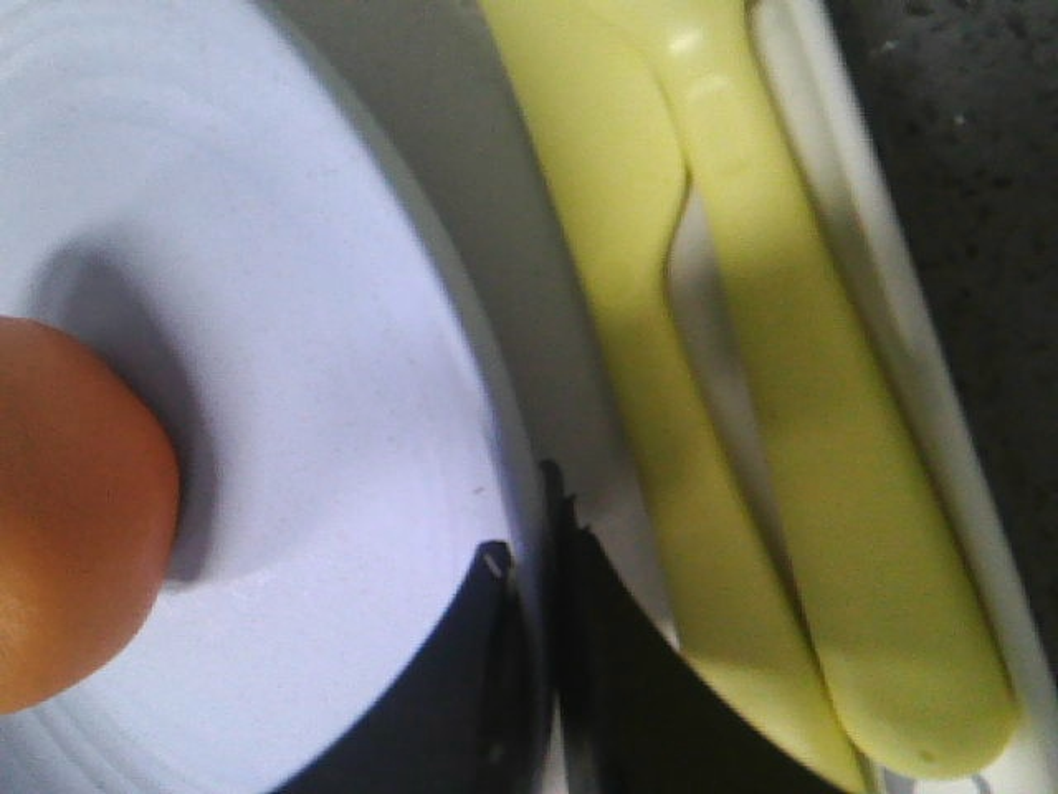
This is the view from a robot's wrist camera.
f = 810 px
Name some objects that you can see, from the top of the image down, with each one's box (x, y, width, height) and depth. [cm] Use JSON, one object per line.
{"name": "yellow plastic utensil", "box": [483, 0, 532, 789], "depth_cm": 11.7}
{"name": "orange fruit", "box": [0, 318, 179, 395], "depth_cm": 14.7}

